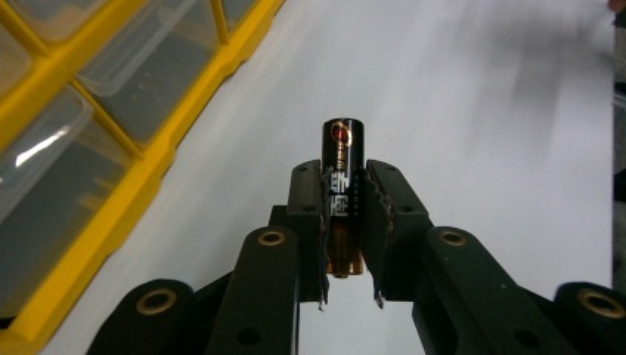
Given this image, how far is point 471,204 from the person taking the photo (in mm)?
250

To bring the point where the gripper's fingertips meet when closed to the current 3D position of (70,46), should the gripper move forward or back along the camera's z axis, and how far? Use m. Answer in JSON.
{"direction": "forward", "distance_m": 0.030}

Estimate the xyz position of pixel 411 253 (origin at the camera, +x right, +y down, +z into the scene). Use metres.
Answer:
(0.024, 0.019, 0.078)

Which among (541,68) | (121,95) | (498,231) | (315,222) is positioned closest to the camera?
(315,222)

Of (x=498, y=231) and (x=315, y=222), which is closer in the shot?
(x=315, y=222)

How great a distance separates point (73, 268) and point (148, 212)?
5.6cm

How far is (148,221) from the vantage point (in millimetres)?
229

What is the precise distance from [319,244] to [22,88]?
14.4 centimetres

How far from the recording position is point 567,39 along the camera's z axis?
33.4cm

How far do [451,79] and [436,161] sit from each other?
94 millimetres

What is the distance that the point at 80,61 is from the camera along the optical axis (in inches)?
5.85

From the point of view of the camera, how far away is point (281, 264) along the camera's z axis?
0.211 ft

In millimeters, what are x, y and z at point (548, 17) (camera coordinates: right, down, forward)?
(259, -175, 347)

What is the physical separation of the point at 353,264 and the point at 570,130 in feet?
0.973

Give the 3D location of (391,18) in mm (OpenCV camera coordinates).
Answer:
(84, -165, 331)

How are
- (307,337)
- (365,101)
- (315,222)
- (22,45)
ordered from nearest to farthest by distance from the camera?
1. (315,222)
2. (22,45)
3. (307,337)
4. (365,101)

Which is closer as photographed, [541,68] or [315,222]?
[315,222]

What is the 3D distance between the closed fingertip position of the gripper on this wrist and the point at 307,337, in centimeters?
13.4

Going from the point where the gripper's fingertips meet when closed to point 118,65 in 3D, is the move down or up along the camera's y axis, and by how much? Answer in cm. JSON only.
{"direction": "up", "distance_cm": 6.4}

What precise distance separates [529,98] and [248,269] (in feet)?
1.095

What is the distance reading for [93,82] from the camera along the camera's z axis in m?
0.156

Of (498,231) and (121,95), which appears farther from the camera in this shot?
(498,231)

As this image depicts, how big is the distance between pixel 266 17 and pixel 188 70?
0.337 ft

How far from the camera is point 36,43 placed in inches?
5.17

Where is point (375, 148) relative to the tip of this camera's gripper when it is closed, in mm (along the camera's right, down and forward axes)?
(43, -30, 153)

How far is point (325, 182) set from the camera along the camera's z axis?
97mm

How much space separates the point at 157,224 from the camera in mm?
229
